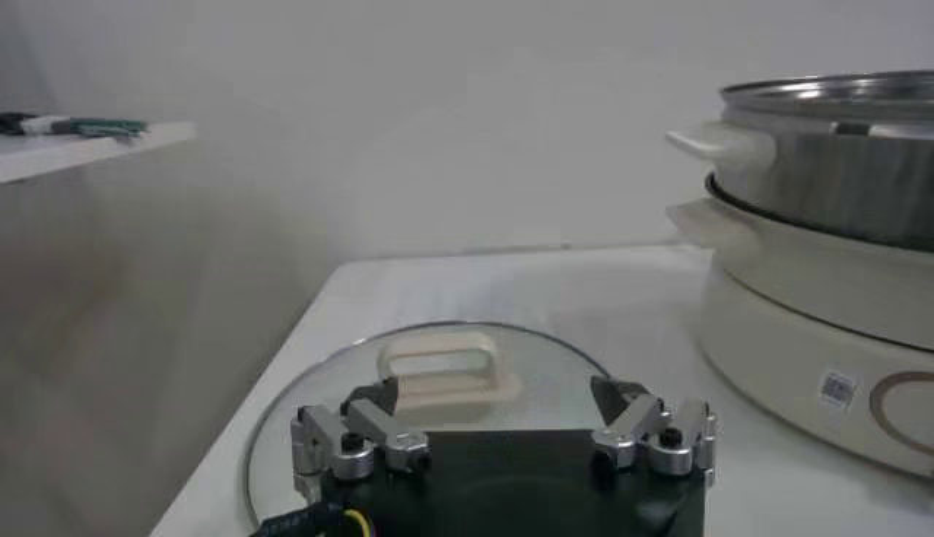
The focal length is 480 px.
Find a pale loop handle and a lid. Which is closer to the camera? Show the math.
Pale loop handle: at (731, 146), depth ~ 29.7 cm
Lid: at (485, 374), depth ~ 35.3 cm
Comparison: 29.7 < 35.3
Closer: pale loop handle
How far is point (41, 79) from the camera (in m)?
0.608
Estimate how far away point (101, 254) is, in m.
0.706
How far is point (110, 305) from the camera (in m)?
0.741
